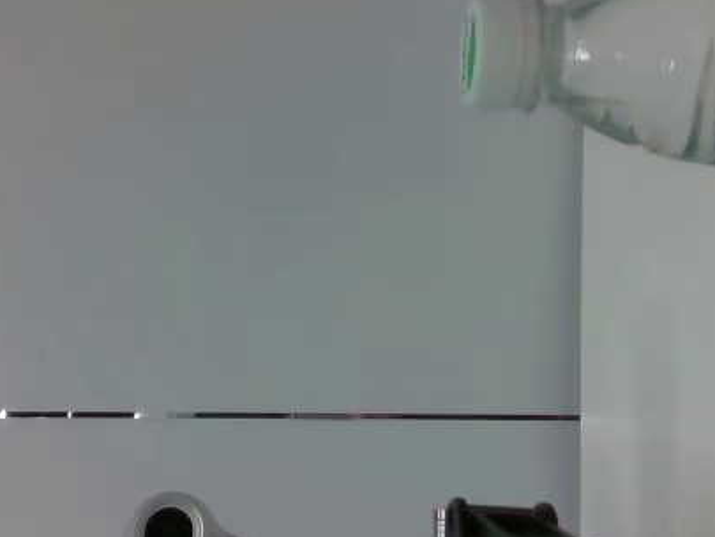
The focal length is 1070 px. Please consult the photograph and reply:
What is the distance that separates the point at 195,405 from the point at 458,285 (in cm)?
21.2

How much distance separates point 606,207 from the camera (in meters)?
0.740

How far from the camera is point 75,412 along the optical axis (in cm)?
76.1

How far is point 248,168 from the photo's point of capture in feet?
2.550

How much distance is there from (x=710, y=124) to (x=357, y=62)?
51.3 cm

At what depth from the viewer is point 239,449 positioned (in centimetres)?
77.3

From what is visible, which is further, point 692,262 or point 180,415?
point 180,415

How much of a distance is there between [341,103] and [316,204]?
7.7 centimetres

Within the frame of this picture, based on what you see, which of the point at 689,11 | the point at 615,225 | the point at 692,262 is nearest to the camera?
the point at 689,11

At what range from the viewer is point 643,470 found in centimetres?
65.2

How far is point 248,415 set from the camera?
777mm

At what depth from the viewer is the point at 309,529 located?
2.548 feet

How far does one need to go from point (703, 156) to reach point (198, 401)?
1.731 ft

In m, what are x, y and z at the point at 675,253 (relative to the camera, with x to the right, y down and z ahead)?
(0.182, -0.009, 0.612)

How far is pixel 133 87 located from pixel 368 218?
19.3cm

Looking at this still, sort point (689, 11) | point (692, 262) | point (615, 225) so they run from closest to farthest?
point (689, 11) < point (692, 262) < point (615, 225)

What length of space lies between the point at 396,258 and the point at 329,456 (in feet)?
0.502

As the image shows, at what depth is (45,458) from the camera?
0.756 meters

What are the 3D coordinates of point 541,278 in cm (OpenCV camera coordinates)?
(13.8, 0.7, 80.3)

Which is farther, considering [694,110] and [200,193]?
[200,193]

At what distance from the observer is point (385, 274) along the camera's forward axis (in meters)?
0.788

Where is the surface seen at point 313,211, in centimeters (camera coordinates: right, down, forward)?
(-3.2, -4.2, 78.3)

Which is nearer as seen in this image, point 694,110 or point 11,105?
point 694,110
